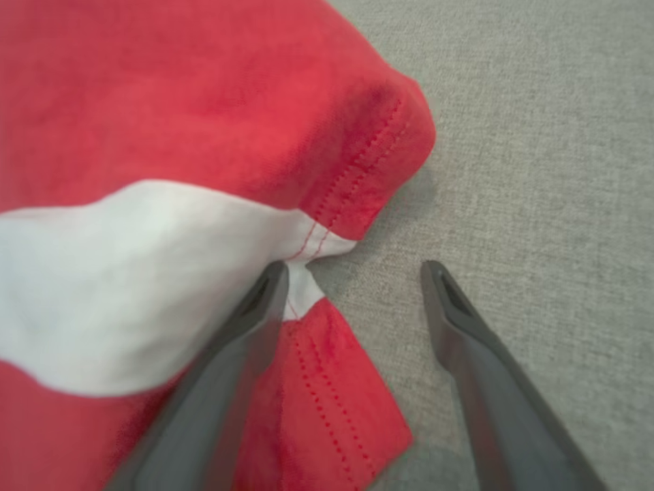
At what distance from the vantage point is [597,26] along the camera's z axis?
0.484ft

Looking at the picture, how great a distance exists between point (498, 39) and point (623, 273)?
0.13 m

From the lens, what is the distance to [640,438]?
7.4 cm

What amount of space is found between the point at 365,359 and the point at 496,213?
64mm

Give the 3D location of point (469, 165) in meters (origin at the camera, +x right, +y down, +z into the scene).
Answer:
(0.052, -0.029, 0.122)

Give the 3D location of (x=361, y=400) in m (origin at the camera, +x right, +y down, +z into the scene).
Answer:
(0.010, 0.043, 0.094)

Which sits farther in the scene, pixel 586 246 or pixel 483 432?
pixel 586 246

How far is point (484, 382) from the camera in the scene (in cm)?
6.5

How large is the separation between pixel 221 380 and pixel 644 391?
0.10 meters

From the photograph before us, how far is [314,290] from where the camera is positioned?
0.11m

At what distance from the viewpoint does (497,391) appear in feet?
0.21

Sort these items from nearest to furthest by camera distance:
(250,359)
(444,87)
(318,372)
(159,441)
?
(159,441) < (250,359) < (318,372) < (444,87)

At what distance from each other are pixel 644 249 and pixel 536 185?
0.116 ft

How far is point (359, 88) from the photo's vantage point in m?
0.09

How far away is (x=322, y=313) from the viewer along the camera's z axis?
10.8 cm

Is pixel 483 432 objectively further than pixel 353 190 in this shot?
No

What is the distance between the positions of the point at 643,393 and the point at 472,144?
9.2cm

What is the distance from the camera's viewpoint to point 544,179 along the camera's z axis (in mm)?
112

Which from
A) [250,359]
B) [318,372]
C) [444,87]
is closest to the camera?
[250,359]

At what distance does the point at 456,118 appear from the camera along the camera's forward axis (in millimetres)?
135

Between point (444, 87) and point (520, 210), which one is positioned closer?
point (520, 210)

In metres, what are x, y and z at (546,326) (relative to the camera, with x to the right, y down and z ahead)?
(0.061, 0.022, 0.091)
